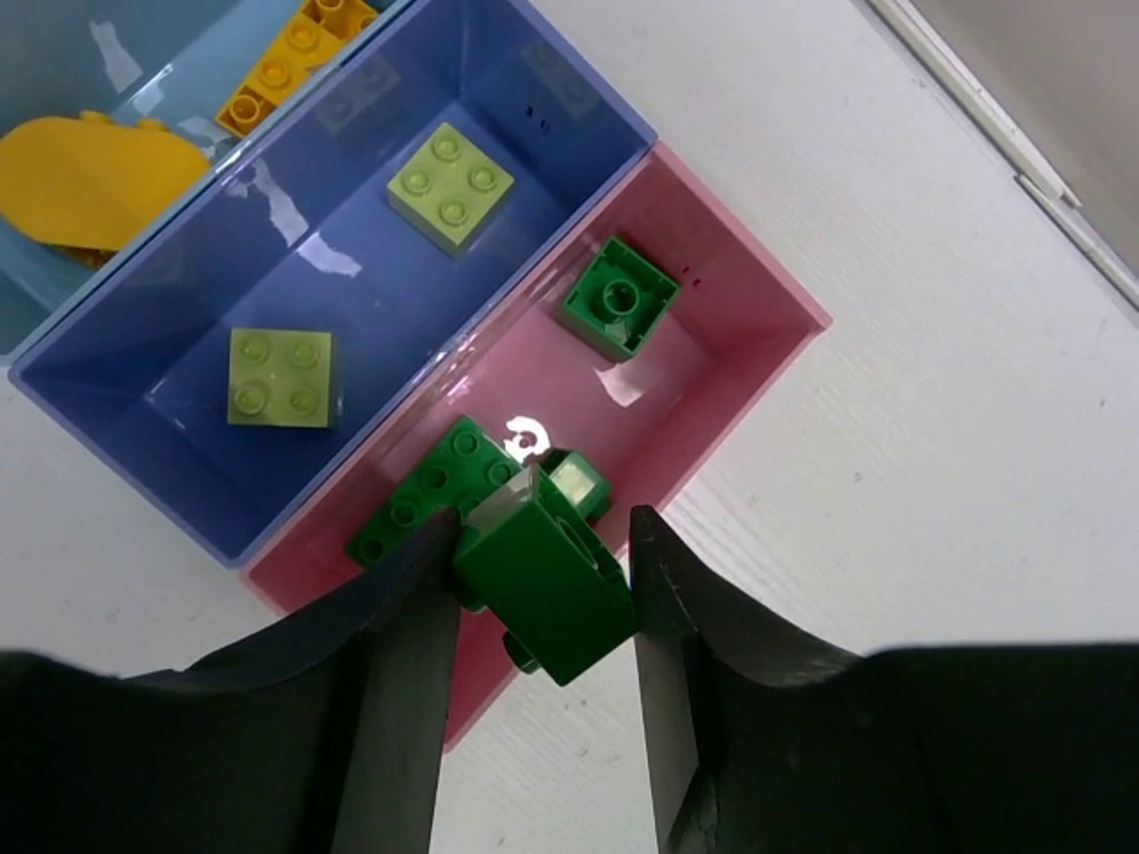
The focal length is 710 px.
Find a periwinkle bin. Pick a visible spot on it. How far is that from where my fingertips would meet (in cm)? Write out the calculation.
Where the fingertips would meet: at (548, 523), depth ≈ 14.9 cm
Periwinkle bin: at (294, 244), depth ≈ 24.7 cm
Forward = object depth - fingertip depth = 24.7 - 14.9 = 9.8 cm
Right of the fingertips ≈ -9.3 cm
Down from the fingertips ≈ -8.5 cm
Distance = √(forward² + right² + down²) = √(9.8² + (-9.3)² + (-8.5)²) = 16.0 cm
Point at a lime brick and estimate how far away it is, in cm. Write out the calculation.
Location: (449, 187)
Opposite edges: (417, 227), (479, 152)
Size in the image = √((479 - 417)² + (227 - 152)²) = 97 px
Actual size ≈ 3.4 cm
Distance = focal length · actual size / size in the image = 710 · 3.4 / 97 = 24.9 cm
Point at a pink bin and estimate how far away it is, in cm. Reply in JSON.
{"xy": [646, 418], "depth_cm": 27.2}
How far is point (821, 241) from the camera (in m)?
0.290
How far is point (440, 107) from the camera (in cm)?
25.7
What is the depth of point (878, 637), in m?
0.291
